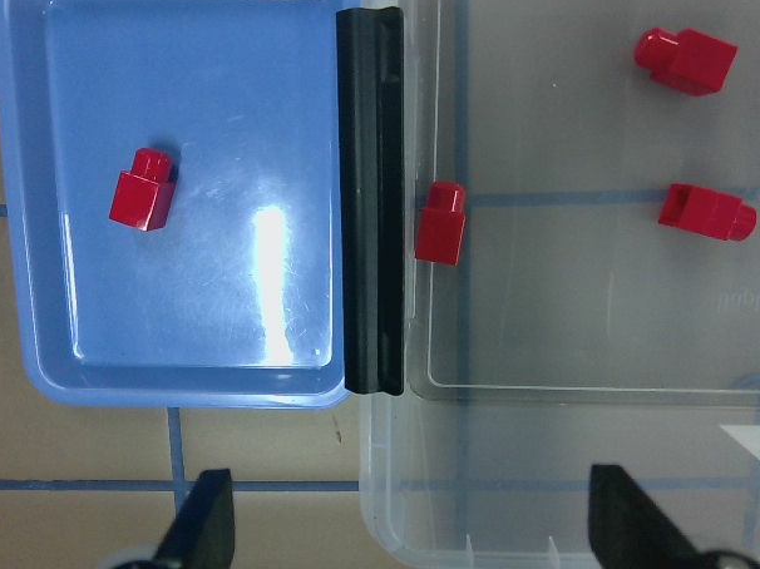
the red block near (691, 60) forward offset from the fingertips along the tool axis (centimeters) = 25
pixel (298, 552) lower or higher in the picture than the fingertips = lower
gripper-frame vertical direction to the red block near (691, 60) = up
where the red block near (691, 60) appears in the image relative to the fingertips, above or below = above
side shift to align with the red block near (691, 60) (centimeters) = right 20
